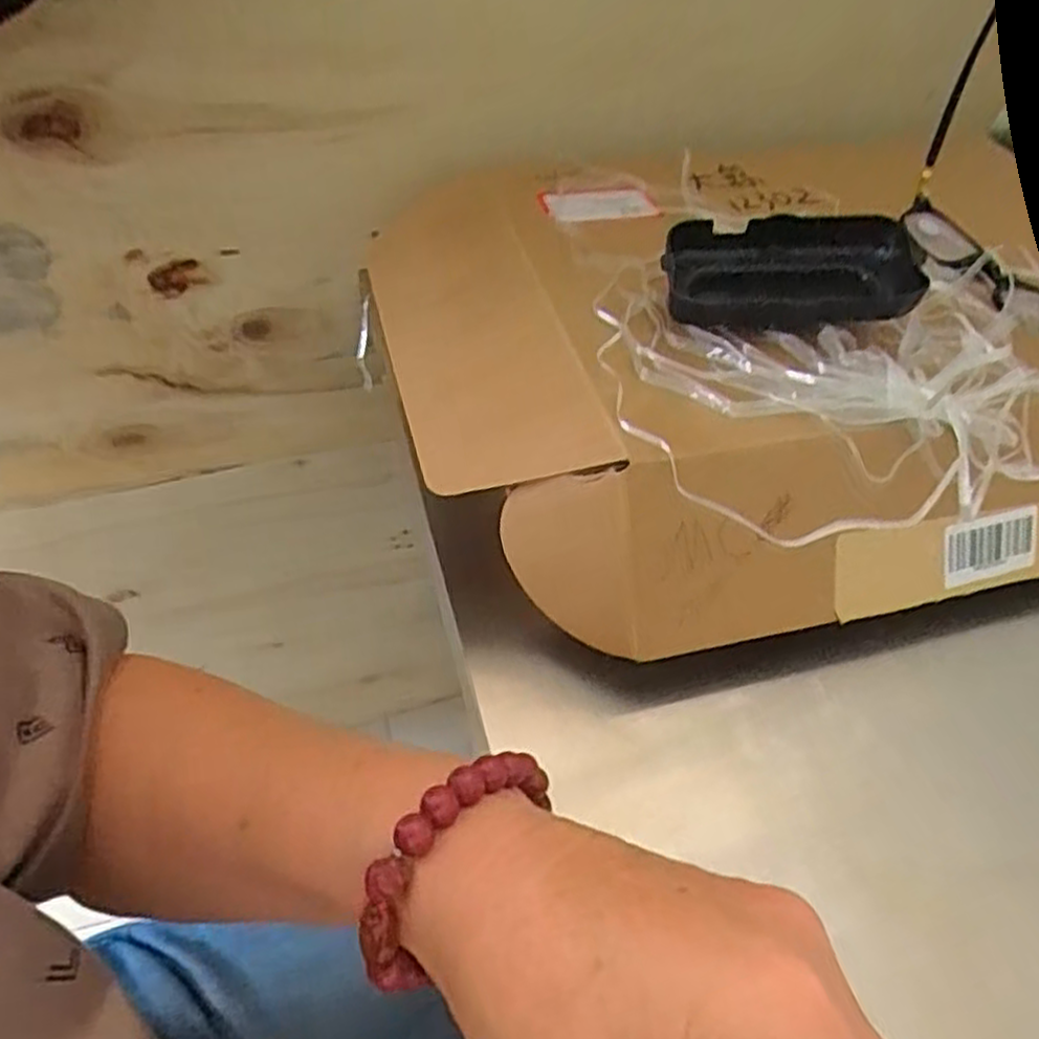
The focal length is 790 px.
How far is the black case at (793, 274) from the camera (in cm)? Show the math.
Endpoints: (665, 274), (927, 275)
Real size ~ 11.9 cm
Size in the image = sqrt((927 - 665)**2 + (275 - 274)**2) = 262 px
Depth = focal length * real size / size in the image = 790 * 11.9 / 262 = 35.9 cm
